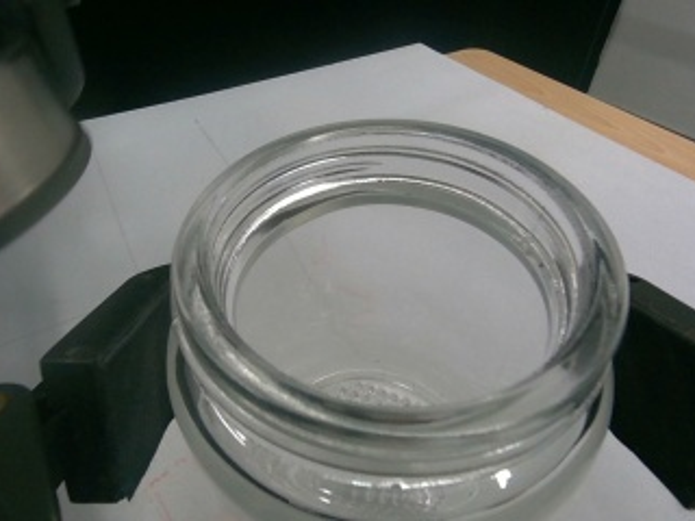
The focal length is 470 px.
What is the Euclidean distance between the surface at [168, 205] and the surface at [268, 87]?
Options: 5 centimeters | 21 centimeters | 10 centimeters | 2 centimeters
21 centimeters
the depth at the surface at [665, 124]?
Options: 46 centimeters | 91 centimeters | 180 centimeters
180 centimeters
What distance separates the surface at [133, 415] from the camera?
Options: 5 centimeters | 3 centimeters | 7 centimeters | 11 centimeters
7 centimeters
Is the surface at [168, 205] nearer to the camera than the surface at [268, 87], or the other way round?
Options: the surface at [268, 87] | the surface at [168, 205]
the surface at [168, 205]
